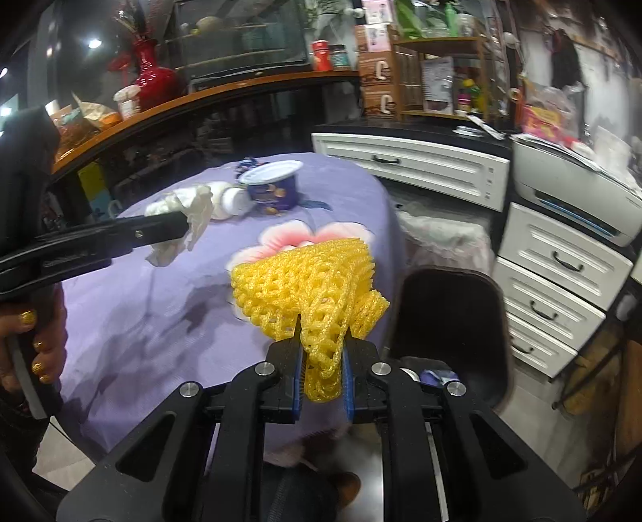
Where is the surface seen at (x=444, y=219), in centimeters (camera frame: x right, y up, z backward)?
(39.6, 13.2, -71.3)

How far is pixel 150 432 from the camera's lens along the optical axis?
0.04 m

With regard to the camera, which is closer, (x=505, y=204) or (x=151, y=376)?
(x=151, y=376)

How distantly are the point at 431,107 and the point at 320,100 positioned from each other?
86.9cm

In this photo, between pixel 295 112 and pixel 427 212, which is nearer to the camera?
pixel 427 212

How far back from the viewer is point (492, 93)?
0.56 m

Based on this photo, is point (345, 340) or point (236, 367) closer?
point (345, 340)

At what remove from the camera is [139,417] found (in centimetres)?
12.2

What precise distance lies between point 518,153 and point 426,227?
386 mm

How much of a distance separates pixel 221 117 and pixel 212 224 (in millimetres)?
2290

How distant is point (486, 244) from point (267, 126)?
1.53m

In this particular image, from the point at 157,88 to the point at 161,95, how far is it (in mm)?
43

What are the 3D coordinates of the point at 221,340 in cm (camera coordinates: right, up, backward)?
(-8.0, -6.4, -18.2)

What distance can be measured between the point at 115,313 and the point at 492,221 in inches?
33.66

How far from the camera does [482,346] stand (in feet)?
1.28

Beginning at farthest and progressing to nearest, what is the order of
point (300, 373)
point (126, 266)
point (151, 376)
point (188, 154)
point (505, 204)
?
point (188, 154)
point (505, 204)
point (126, 266)
point (151, 376)
point (300, 373)

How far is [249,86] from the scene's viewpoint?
729 millimetres

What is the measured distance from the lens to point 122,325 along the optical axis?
0.20m

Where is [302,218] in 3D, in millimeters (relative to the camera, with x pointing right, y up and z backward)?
(-24, 56, -323)

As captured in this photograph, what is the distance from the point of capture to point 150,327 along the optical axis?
0.649 ft

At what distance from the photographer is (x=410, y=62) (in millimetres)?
728

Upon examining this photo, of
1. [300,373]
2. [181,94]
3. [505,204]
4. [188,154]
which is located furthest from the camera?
[188,154]

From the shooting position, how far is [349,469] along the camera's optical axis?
555 mm
